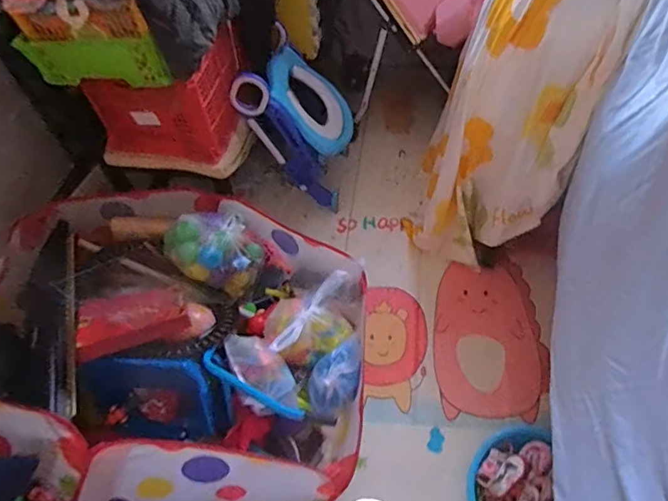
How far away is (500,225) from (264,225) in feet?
2.624

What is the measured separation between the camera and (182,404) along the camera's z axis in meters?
1.470

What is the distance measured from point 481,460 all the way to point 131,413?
3.551 feet

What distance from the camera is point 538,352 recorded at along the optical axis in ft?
5.235

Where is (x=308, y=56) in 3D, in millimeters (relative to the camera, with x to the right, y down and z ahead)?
(-96, -786, 1950)

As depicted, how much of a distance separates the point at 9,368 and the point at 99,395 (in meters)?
0.421

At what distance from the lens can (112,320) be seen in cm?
135.1

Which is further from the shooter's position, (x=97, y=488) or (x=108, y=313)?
(x=108, y=313)

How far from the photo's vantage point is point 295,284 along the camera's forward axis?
1686 mm

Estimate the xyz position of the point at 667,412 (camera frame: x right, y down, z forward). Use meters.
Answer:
(0.640, 0.312, 0.812)

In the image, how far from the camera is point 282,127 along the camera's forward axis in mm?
1857

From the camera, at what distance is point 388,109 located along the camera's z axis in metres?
2.173

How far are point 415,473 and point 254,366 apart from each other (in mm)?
602

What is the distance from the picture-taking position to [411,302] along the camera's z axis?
1790 mm

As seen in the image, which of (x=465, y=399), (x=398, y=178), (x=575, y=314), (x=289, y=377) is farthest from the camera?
(x=398, y=178)

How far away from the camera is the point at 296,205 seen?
82.41 inches

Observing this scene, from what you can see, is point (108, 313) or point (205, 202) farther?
point (205, 202)

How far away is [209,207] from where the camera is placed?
169.5cm

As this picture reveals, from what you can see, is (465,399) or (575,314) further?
(465,399)

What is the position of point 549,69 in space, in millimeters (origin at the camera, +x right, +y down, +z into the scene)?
(596, -500, 1241)

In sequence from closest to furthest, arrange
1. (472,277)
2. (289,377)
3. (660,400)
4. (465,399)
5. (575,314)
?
(660,400), (575,314), (289,377), (465,399), (472,277)

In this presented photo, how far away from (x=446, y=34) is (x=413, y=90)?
0.326 meters

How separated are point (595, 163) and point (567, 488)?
2.654 feet
